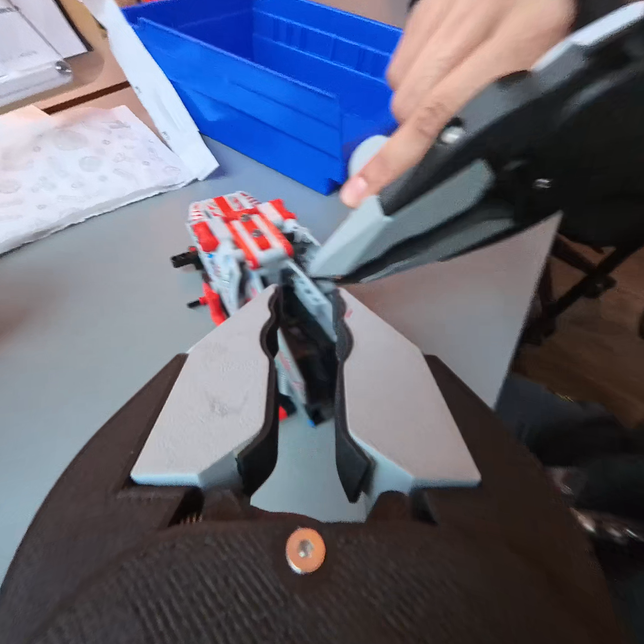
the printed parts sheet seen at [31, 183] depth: 0.29 m.
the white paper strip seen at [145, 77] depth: 0.37 m.
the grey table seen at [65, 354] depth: 0.23 m.
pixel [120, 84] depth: 0.46 m.
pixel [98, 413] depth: 0.21 m.
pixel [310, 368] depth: 0.17 m.
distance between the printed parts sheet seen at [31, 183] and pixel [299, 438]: 0.34 m.
